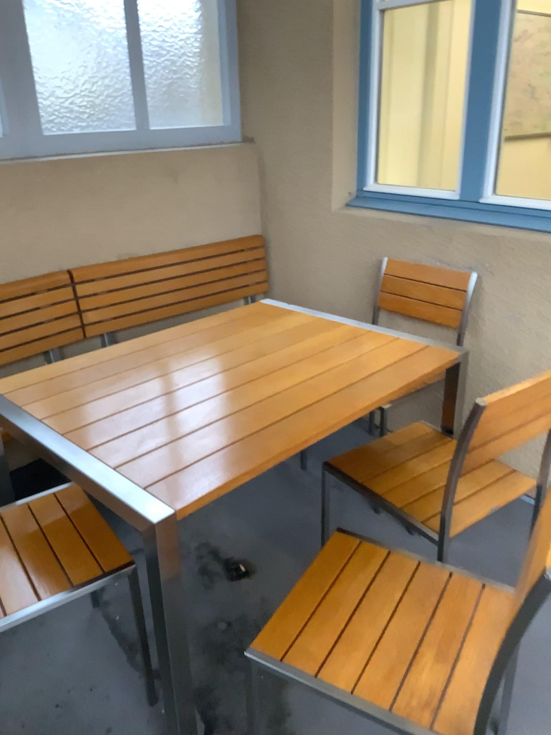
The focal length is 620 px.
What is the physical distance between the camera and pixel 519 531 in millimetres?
2232

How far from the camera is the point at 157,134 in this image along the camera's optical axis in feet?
9.90

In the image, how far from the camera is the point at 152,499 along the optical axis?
1.21 meters

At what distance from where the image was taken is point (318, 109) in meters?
2.82

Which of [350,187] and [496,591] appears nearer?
[496,591]

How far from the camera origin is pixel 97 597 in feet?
6.37

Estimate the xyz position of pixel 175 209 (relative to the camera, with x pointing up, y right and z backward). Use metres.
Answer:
(0.72, -0.48, -2.97)

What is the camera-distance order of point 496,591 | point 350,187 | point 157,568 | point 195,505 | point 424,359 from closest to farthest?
point 195,505
point 496,591
point 157,568
point 424,359
point 350,187

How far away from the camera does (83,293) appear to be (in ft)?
8.82

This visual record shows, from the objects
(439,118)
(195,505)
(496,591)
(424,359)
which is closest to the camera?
(195,505)

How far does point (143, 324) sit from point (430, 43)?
2048 millimetres

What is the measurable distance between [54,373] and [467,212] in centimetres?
168

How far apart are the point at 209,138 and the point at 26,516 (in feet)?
7.08

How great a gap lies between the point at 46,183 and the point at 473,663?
2.29m

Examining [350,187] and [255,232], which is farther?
[255,232]

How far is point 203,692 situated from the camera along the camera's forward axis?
1.63 meters

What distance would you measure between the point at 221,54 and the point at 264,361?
2.10 m

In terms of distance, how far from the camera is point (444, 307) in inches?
96.4

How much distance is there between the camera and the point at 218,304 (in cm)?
321

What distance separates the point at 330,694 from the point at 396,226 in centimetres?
195

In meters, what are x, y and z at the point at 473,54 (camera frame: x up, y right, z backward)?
(1.14, 0.74, -2.30)

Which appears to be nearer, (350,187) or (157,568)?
(157,568)

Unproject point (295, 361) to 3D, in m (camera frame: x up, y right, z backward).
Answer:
(-0.01, 0.06, -1.85)
